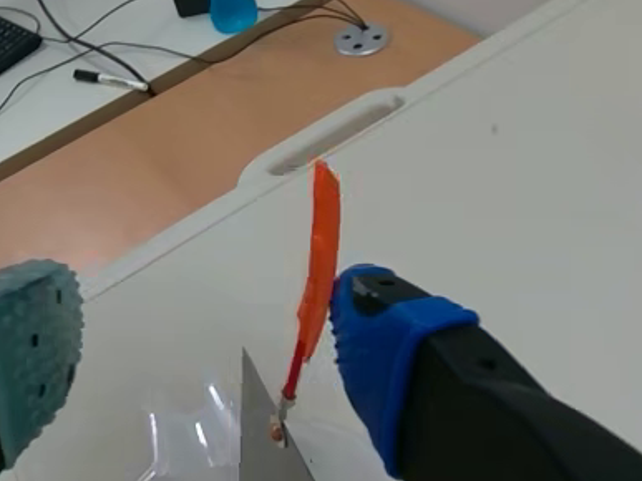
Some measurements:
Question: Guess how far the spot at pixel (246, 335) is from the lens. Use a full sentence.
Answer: In camera coordinates, the spot at pixel (246, 335) has a depth of 0.329 m.

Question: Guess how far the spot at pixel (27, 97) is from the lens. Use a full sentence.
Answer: In camera coordinates, the spot at pixel (27, 97) has a depth of 0.922 m.

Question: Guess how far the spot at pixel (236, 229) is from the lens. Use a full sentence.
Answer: In camera coordinates, the spot at pixel (236, 229) has a depth of 0.376 m.

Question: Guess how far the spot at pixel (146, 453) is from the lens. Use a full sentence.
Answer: In camera coordinates, the spot at pixel (146, 453) has a depth of 0.293 m.

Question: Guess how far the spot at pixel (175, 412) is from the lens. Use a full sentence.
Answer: In camera coordinates, the spot at pixel (175, 412) has a depth of 0.306 m.

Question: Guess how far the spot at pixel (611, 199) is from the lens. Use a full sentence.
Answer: In camera coordinates, the spot at pixel (611, 199) has a depth of 0.351 m.

